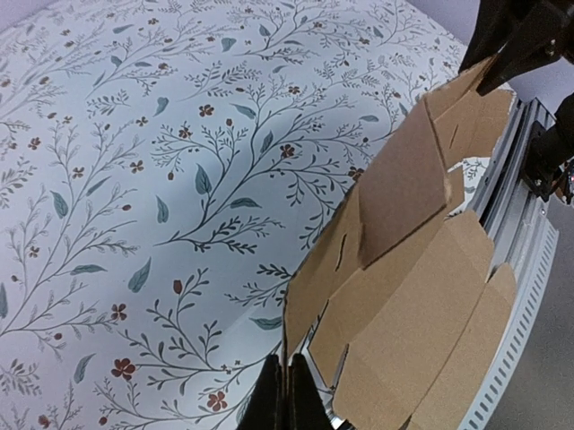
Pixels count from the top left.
[request] Are the jaws located right of the leaf-and-flower patterned cloth at pixel (186, 141) in this frame? Yes or no?
[reply] Yes
[request] Starting from the plain brown thin cardboard box at pixel (405, 295), which way in the image do you go to reach the leaf-and-flower patterned cloth at pixel (186, 141): up or down?
[reply] Up
[request] Reply with right or left: which side of the plain brown thin cardboard box at pixel (405, 295) is the leaf-and-flower patterned cloth at pixel (186, 141) on in the image?
[reply] Left
[request] Would 8.8 centimetres of travel straight ahead put the fingertips further forward than the plain brown thin cardboard box at pixel (405, 295)? Yes or no?
[reply] No
